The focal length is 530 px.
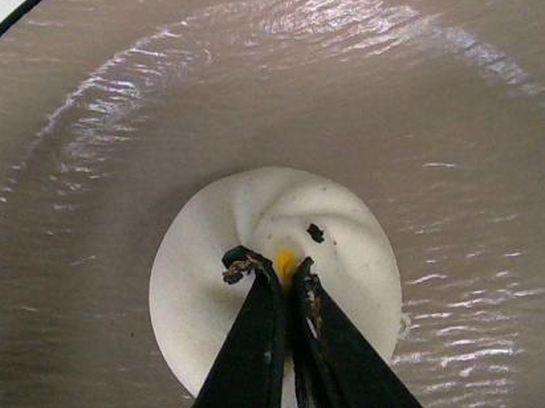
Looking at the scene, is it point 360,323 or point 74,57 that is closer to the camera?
point 360,323

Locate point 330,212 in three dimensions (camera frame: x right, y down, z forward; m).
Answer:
(0.012, 0.002, 0.108)

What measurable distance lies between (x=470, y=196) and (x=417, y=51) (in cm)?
4.2

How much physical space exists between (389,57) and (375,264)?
0.066m

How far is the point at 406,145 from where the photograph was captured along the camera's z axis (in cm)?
14.6

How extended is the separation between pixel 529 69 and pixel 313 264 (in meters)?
0.080

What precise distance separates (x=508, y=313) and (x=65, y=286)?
0.372 ft

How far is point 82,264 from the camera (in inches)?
5.76

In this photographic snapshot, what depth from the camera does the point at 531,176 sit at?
135mm

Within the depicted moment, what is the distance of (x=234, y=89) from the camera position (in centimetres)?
15.6

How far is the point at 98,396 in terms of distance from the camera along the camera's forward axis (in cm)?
13.5

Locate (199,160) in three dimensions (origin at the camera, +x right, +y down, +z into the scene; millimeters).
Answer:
(-21, -13, 154)

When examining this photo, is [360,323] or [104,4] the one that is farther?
[104,4]

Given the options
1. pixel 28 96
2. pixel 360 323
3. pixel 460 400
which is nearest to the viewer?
pixel 360 323

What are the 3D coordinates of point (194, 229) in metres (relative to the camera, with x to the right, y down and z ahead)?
(-0.016, 0.005, 0.109)

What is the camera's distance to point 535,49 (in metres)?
0.134

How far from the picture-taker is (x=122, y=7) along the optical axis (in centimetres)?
15.0

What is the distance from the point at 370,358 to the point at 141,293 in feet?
0.280

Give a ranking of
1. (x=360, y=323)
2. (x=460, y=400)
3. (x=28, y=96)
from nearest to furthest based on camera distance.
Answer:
1. (x=360, y=323)
2. (x=460, y=400)
3. (x=28, y=96)

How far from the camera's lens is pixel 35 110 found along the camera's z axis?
148 mm

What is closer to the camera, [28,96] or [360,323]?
[360,323]

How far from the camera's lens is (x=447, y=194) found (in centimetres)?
14.1
